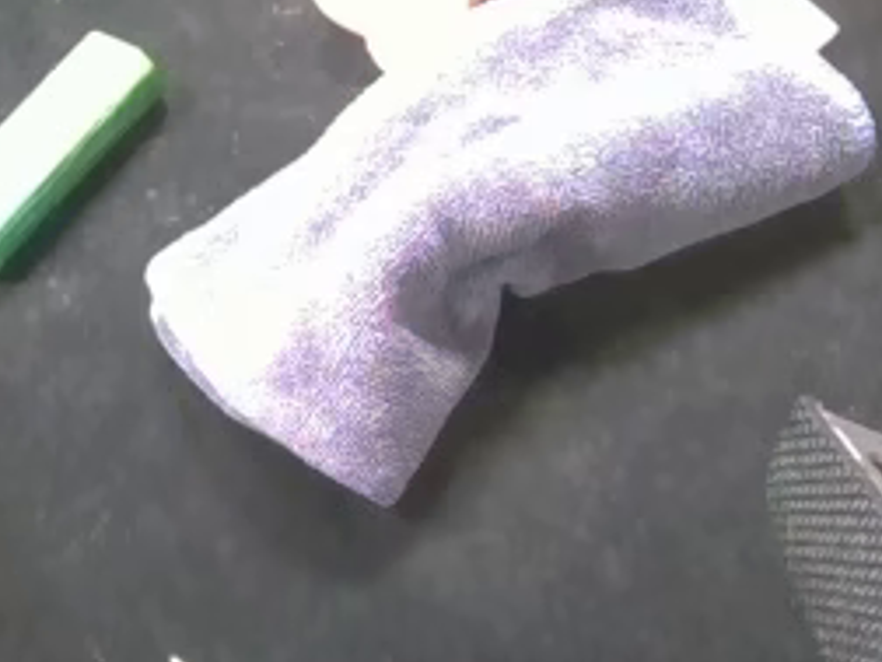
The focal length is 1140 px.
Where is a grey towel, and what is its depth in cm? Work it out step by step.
Pixel: (624, 124)
Edge pixels: (225, 406), (756, 29)
Apparent size = √((756 - 225)² + (406 - 29)²) = 651 px
True size ≈ 15.7 cm
Depth = focal length · true size / apparent size = 1140 · 15.7 / 651 = 27.5 cm
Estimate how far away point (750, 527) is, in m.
0.254
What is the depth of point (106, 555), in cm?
29.4
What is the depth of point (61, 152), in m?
0.337
